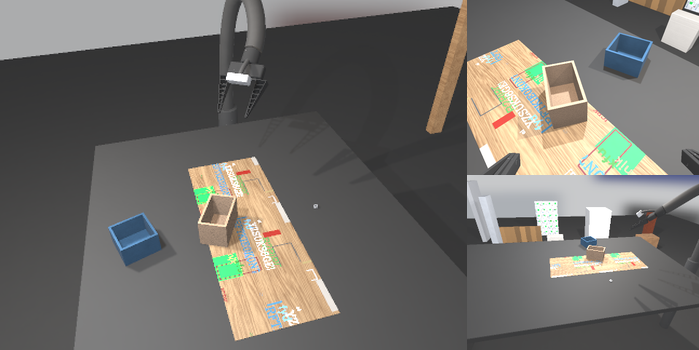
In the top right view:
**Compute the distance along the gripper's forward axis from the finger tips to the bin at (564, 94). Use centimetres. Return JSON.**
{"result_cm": 35.5}

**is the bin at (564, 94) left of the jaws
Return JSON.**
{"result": true}

